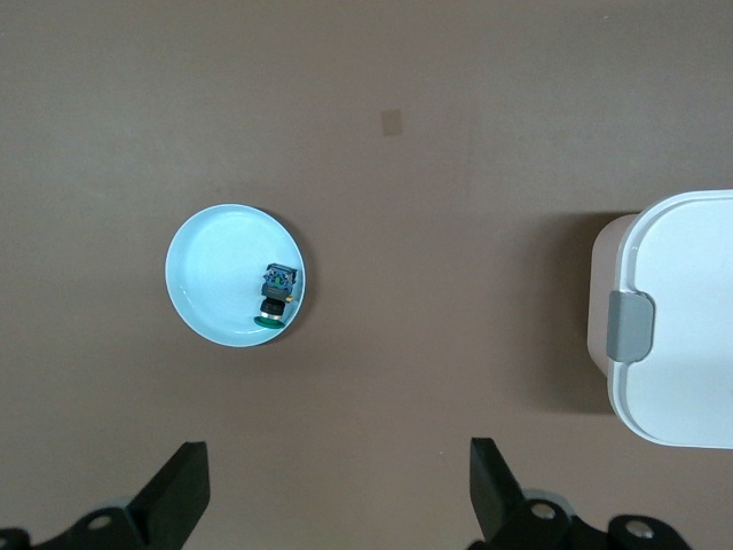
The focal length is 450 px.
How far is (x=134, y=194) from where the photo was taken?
575 mm

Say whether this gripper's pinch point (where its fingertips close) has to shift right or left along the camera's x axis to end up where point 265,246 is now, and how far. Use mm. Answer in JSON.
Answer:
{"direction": "left", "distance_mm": 124}

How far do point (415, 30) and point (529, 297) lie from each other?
13.57 inches

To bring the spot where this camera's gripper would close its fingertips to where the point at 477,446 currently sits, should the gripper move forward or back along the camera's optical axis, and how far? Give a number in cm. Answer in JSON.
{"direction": "back", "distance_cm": 2.1}

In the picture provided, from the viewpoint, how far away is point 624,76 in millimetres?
497

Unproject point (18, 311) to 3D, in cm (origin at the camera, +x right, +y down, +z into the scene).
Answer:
(-49.5, 4.4, 61.9)

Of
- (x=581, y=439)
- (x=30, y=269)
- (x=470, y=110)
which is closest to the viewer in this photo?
(x=470, y=110)

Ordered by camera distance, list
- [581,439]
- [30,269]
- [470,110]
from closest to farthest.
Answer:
[470,110]
[581,439]
[30,269]

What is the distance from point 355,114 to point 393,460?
17.78 inches

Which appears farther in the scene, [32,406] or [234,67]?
[32,406]

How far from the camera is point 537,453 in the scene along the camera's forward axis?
0.579 meters

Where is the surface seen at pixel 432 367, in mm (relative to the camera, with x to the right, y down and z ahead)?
(81, 113, 574)

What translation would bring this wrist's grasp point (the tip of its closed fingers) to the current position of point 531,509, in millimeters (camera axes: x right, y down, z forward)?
(49, -7, -59)

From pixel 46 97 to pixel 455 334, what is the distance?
0.605 meters

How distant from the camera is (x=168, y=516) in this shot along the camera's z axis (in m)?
0.121

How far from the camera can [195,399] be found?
61.5cm

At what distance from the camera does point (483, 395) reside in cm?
57.4

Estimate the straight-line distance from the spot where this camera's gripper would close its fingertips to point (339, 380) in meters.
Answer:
0.433

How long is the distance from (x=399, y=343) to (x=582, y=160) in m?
0.311

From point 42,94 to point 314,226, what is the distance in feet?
1.277

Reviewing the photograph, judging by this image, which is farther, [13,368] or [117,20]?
[13,368]

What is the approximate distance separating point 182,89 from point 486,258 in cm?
43.0

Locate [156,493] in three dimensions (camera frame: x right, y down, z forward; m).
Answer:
(-0.057, 0.056, 0.116)

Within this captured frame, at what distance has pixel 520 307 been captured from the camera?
0.551 metres

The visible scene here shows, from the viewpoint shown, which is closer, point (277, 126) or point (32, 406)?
point (277, 126)

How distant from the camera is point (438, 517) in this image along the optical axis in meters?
0.608

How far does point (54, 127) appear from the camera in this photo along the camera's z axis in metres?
0.571
